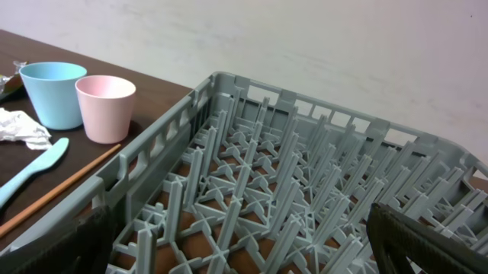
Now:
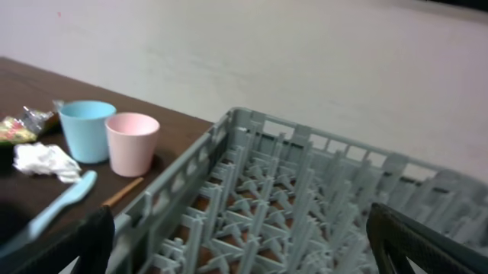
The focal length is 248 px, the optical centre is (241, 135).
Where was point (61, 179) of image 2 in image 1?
[28, 146]
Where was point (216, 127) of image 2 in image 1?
[198, 91]
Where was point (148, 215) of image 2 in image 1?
[123, 178]
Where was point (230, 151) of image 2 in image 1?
[213, 117]
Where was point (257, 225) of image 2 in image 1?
[240, 188]
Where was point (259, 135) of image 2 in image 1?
[243, 101]
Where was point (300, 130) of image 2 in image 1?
[284, 95]
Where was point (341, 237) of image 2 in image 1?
[323, 199]
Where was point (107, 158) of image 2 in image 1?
[81, 125]
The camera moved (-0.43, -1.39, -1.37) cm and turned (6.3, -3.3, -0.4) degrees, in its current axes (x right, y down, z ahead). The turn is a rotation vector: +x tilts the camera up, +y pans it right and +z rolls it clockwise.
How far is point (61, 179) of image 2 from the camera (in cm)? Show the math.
Match in image 1: (28, 146)
Lens distortion: small
Without the rotation = (28, 146) rotated by (-6.3, 3.3, 0.4) degrees = (50, 171)
Shift in x = 50 - 61 = -11 px
Pixels from centre = 50 - 241 = -191 px
Depth = (focal length * move right - pixels from centre * move ahead) / shift = (248 * (-0.43) - (-191) * (-1.37)) / (-11) = (-106.64 - 261.67) / (-11) = -368.31 / (-11) = 33.5 cm
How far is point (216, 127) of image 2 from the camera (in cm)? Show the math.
Match in image 1: (198, 91)
Lens distortion: small
Without the rotation = (198, 91) rotated by (-6.3, 3.3, 0.4) degrees = (213, 119)
Shift in y = 119 - 127 = -8 px, too small to triangulate
Depth ≈ 40.3 cm
